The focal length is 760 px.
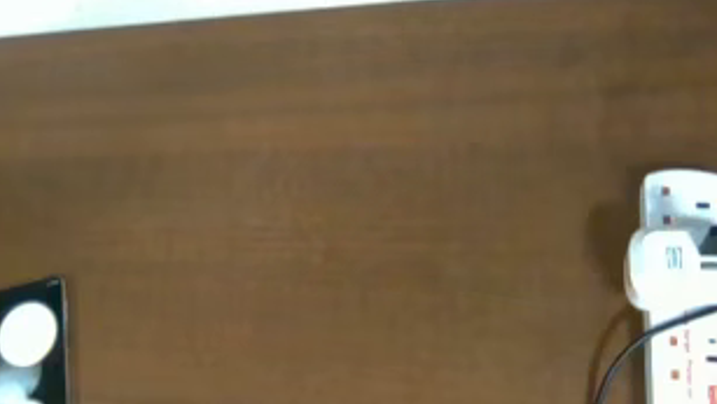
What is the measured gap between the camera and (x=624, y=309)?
21.85 inches

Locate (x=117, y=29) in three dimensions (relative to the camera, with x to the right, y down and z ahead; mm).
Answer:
(-244, -175, 754)

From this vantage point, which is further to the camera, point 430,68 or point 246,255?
point 430,68

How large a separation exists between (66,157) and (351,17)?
0.295m

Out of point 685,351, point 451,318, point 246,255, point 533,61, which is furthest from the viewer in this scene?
point 533,61

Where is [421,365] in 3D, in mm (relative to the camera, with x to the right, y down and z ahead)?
(44, 119, 554)

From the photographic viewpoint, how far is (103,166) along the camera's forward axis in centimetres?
67.8

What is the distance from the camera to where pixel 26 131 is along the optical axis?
2.332ft

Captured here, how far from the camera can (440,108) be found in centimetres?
65.4

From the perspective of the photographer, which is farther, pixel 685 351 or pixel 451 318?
pixel 451 318

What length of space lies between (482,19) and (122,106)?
335mm

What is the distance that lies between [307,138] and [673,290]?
0.308 m

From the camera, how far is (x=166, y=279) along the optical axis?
61.4 cm

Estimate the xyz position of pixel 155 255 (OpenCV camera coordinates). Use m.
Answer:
(-0.173, 0.045, 0.627)

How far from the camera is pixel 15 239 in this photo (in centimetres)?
65.5

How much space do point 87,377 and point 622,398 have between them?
1.303 feet

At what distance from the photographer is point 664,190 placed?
566 mm

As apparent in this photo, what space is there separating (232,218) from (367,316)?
0.477 feet

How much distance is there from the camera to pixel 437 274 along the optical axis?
58.6cm

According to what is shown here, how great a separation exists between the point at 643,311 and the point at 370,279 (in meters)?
0.191

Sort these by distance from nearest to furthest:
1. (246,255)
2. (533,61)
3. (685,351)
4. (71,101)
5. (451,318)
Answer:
(685,351) → (451,318) → (246,255) → (533,61) → (71,101)

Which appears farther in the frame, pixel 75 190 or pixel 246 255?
pixel 75 190

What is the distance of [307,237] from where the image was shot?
0.615 meters
